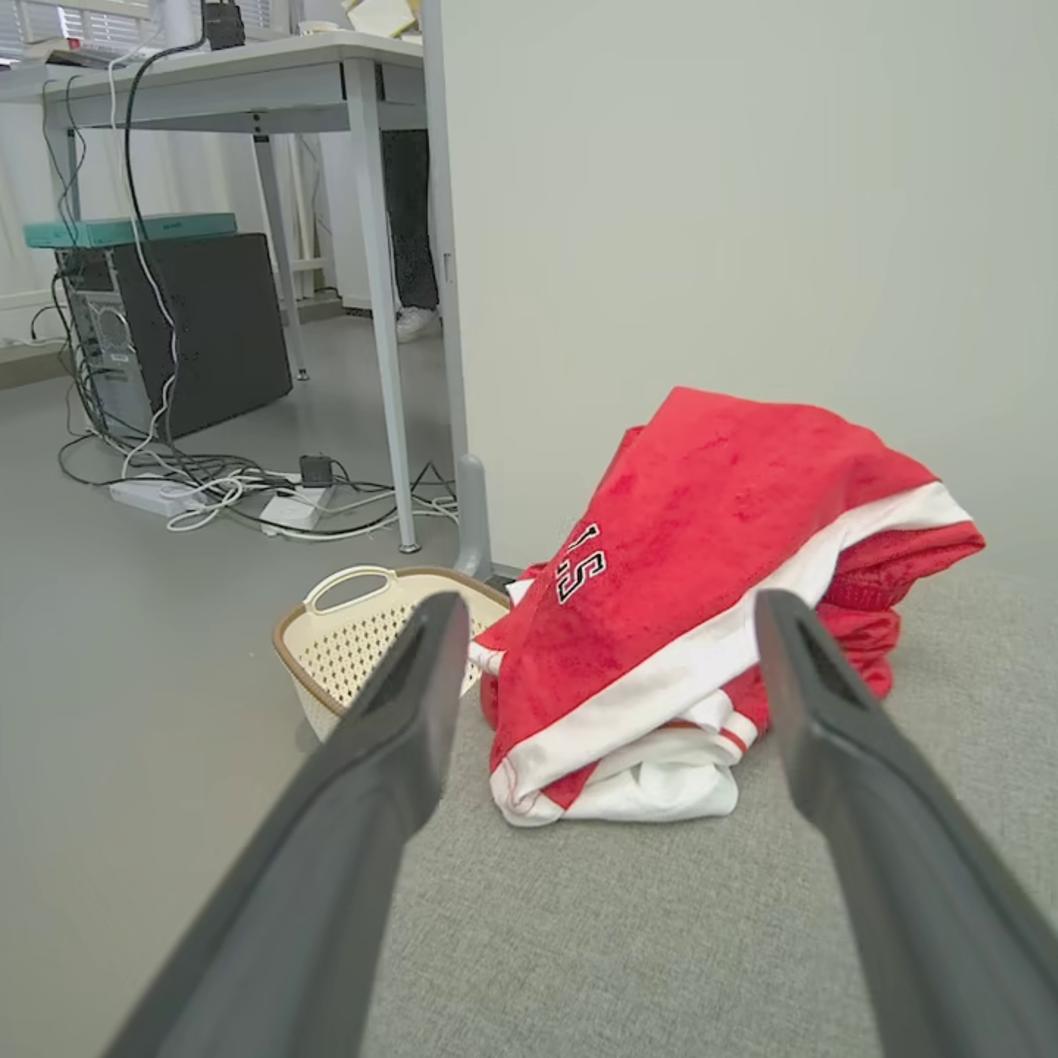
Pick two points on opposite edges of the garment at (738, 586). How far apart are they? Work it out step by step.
True span ~ 21.0 cm
Edge pixels: (563, 817), (859, 428)
Span in pixels = sqrt((859 - 563)**2 + (817 - 428)**2) = 489 px
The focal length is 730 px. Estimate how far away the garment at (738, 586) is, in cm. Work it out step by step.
Depth = focal length * true span / span in pixels = 730 * 21.0 / 489 = 31.3 cm
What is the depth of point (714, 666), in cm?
27.6
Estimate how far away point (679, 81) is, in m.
0.73
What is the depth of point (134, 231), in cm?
160.5
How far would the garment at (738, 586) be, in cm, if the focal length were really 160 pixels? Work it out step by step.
Depth = focal length * true span / span in pixels = 160 * 21.0 / 489 = 6.9 cm
